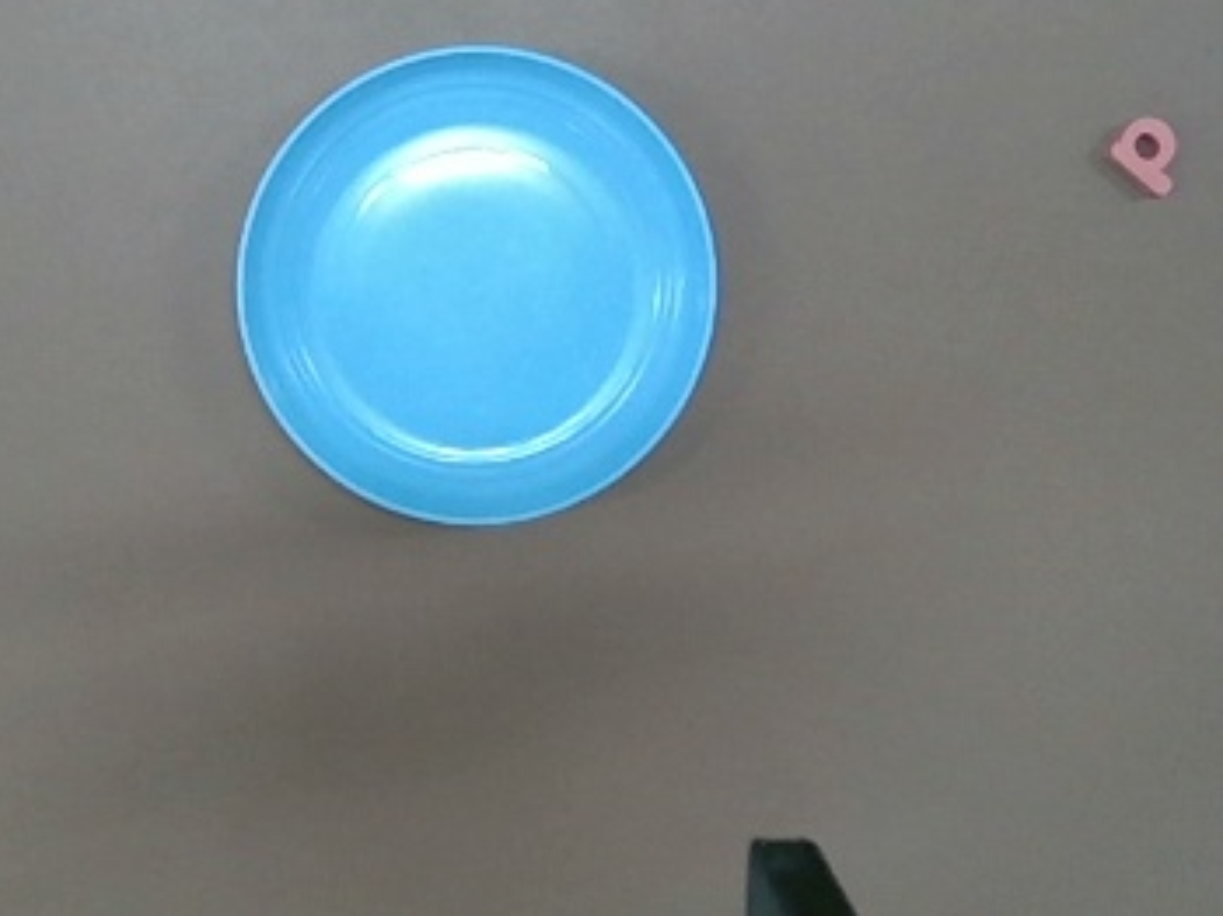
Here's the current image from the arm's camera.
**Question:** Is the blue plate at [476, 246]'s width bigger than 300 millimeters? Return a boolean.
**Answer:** false

